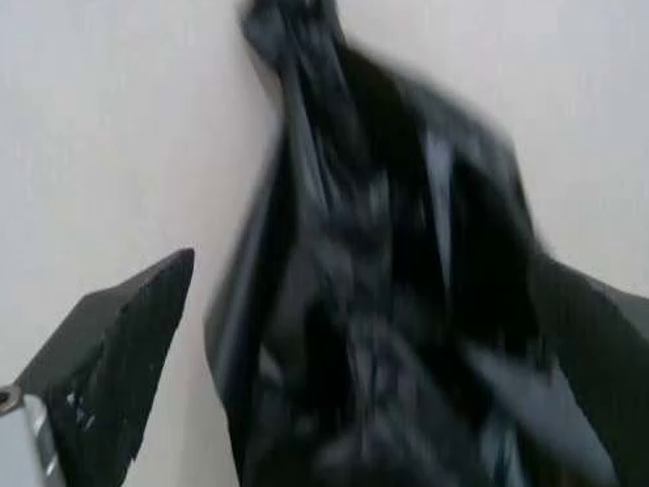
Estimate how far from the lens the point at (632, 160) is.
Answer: 48.5 centimeters
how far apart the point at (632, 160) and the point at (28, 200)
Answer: 58.3 centimeters
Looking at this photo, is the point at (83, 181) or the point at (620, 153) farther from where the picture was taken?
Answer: the point at (620, 153)
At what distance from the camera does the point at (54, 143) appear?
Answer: 25.8 centimeters
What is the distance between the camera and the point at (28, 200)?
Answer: 25.5 centimeters
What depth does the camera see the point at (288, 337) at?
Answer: 25.2 centimeters
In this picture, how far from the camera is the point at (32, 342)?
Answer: 26.2 centimeters
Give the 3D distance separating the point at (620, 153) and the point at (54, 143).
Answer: 54.5 centimeters
